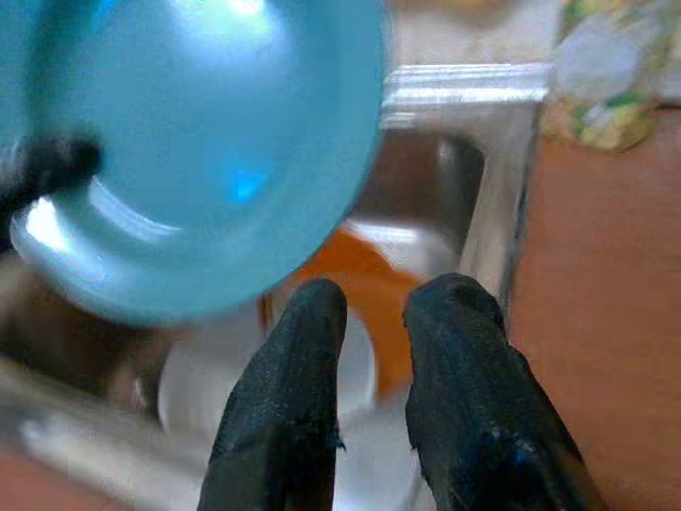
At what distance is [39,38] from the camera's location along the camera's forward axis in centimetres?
23.5

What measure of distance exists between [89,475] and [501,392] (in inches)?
8.69

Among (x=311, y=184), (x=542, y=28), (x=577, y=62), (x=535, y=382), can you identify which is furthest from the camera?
(x=542, y=28)

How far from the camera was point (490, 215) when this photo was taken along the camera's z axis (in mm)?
305

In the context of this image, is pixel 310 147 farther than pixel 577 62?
No

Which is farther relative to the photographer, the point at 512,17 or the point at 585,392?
the point at 512,17

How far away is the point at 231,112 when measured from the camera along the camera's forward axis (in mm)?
207

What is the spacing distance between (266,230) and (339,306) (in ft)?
0.36

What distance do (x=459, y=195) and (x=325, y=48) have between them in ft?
0.92

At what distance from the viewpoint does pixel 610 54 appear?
309 mm

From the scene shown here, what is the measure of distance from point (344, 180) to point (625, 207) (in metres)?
0.22

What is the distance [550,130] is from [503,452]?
15.19 inches

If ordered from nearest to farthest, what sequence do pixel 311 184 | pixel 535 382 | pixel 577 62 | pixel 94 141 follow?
pixel 535 382 → pixel 311 184 → pixel 94 141 → pixel 577 62

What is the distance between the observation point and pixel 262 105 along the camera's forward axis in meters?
0.20

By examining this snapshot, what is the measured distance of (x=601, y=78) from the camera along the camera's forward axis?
0.32 m

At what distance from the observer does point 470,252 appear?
27.5cm

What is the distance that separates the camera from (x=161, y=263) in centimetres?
21.7

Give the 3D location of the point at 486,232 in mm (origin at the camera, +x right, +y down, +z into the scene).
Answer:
(101, -12, 288)

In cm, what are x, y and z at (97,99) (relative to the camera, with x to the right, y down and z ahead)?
(-13.4, -8.4, 23.6)

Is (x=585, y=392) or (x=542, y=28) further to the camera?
(x=542, y=28)

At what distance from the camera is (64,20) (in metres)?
0.23

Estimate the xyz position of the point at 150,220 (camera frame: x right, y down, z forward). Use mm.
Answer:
(-101, -16, 230)
